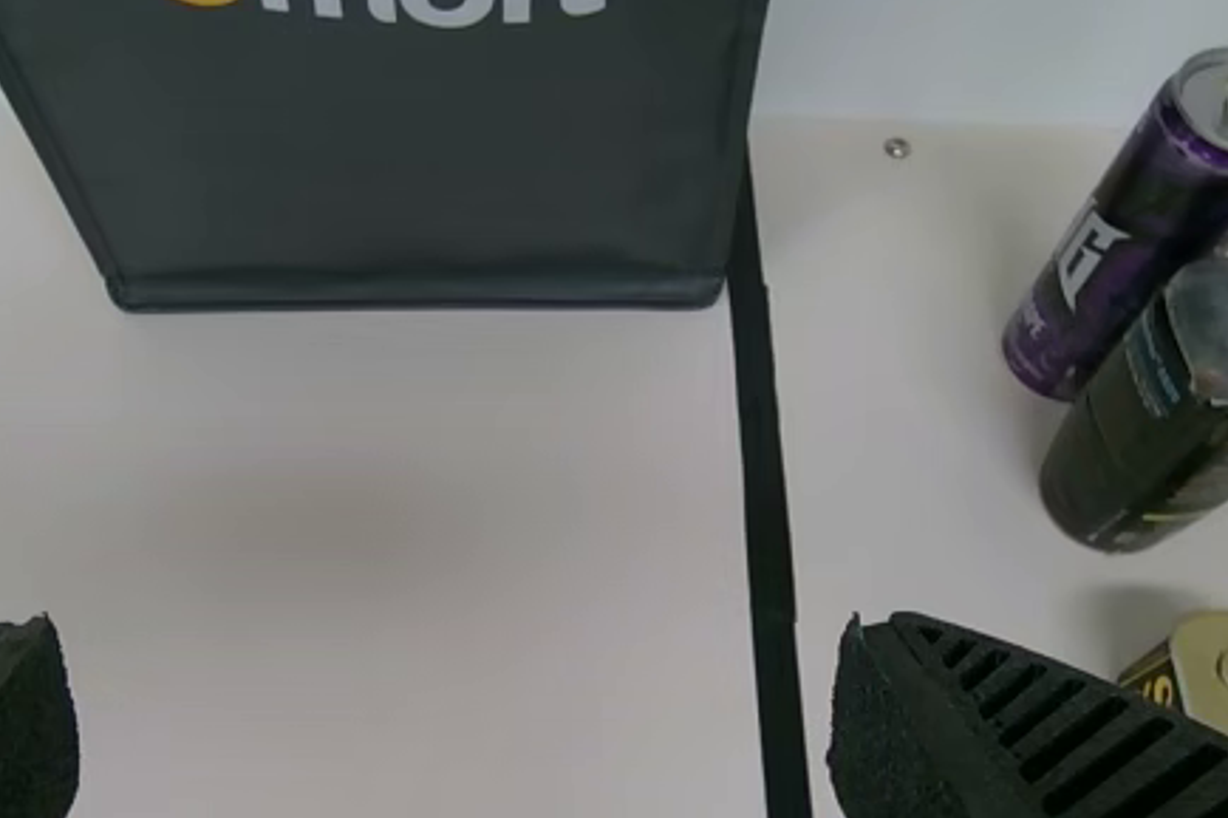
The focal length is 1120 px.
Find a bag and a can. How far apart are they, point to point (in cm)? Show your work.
Bag: pixel (406, 168), depth ≈ 44.3 cm
Can: pixel (1141, 233), depth ≈ 42.6 cm
Difference across the image ≈ 28.8 cm
Depth difference = 44.3 - 42.6 = 1.7 cm
Total distance = √(difference across the image² + depth difference²) = √(28.8² + 1.7²) = 28.9 cm
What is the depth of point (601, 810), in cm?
43.5
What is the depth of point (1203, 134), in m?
0.39
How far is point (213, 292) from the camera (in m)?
0.52
